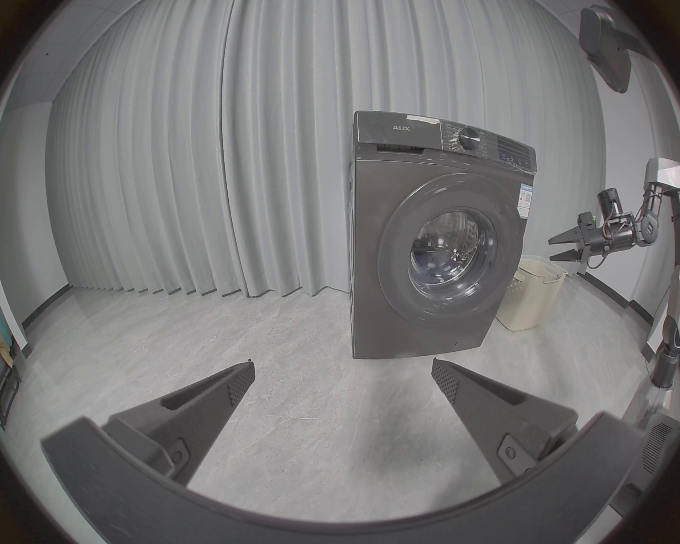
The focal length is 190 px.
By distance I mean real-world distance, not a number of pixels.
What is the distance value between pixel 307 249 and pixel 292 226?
6.21 inches

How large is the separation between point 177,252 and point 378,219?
133.2cm

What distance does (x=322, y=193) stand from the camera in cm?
94.9

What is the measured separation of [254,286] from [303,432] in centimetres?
88.2

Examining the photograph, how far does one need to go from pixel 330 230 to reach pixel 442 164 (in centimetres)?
70.6

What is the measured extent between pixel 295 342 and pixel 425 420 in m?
0.622

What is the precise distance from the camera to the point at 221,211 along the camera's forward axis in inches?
37.85

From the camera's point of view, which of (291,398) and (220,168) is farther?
(220,168)

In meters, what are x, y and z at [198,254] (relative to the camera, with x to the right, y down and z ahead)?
(-0.931, -0.111, 1.055)

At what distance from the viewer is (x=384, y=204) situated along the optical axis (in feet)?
1.503

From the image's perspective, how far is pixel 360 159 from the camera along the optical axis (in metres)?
0.407

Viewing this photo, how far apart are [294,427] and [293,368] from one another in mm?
245

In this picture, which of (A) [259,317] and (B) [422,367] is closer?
(B) [422,367]

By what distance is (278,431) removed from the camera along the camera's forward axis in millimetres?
469

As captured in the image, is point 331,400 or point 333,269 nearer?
point 331,400

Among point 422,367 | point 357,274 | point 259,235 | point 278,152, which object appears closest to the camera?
point 357,274

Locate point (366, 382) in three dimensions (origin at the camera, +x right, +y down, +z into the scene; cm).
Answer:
(10.0, 41.6, 64.2)

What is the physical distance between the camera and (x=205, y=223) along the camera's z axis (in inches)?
37.03

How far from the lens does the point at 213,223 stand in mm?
967

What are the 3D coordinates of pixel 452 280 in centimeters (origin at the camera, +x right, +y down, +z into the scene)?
(41.7, 3.3, 63.5)

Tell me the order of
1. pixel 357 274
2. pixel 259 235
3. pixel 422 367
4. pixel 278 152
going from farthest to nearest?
pixel 259 235 → pixel 278 152 → pixel 422 367 → pixel 357 274

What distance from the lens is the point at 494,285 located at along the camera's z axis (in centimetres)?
56.3

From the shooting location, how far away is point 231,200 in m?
0.876
